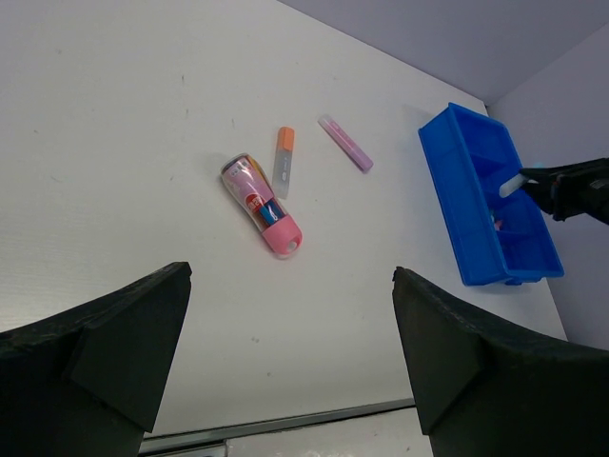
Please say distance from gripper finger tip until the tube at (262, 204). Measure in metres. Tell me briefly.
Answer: 0.308 m away.
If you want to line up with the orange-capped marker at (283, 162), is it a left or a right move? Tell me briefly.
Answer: Left for the orange-capped marker at (283, 162).
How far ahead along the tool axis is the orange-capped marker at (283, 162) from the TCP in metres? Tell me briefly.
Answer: Close to 0.329 m.
